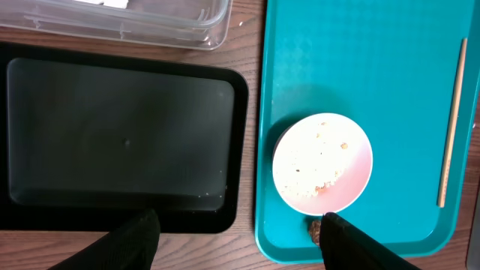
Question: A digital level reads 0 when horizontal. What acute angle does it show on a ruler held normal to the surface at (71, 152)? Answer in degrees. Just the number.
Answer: 90

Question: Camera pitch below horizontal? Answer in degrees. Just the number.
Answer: 78

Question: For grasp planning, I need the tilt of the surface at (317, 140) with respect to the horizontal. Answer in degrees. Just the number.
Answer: 1

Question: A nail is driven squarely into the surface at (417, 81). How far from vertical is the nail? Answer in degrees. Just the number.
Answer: 0

